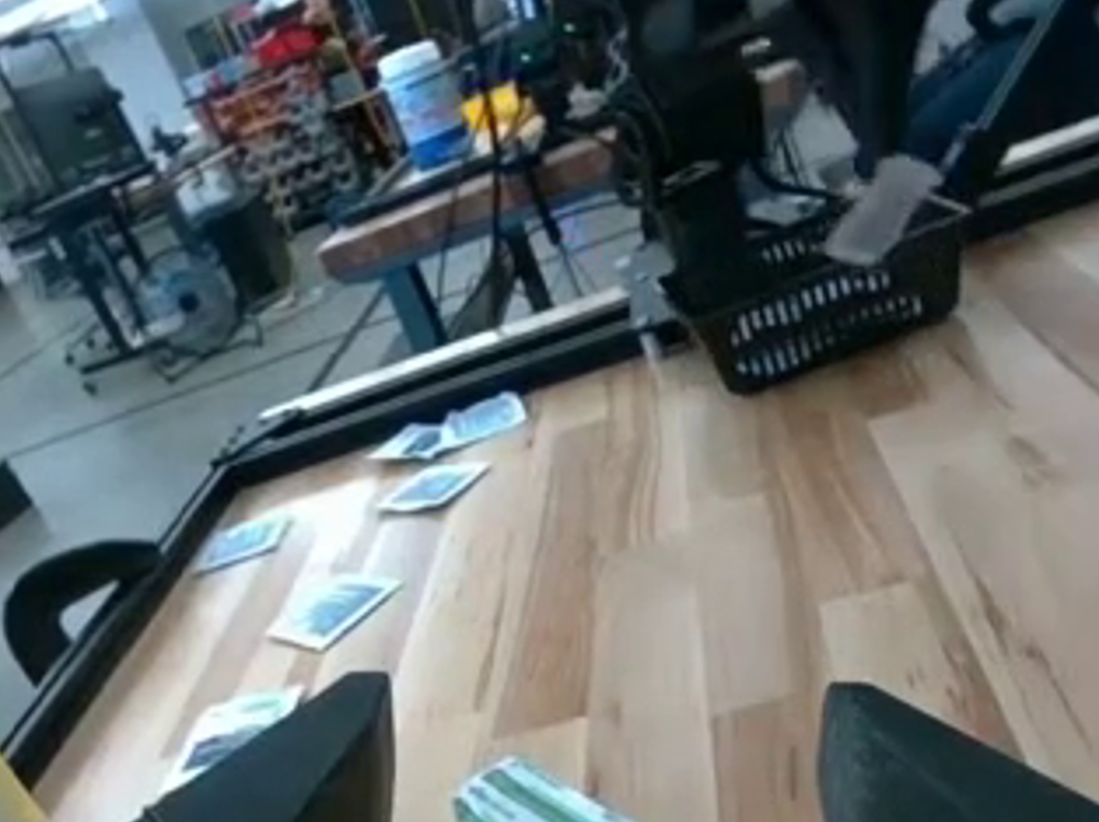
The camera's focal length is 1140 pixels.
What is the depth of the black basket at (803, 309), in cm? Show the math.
Real size ≈ 15.3 cm
Edge pixels: (699, 335), (960, 234)
Size in pixels = √((960 − 699)² + (335 − 234)²) = 280 px
Depth = focal length × real size / size in pixels = 1140 × 15.3 / 280 = 62.3 cm
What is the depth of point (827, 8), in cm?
46.2
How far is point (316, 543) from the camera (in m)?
0.681
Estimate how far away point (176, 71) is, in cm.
492.0
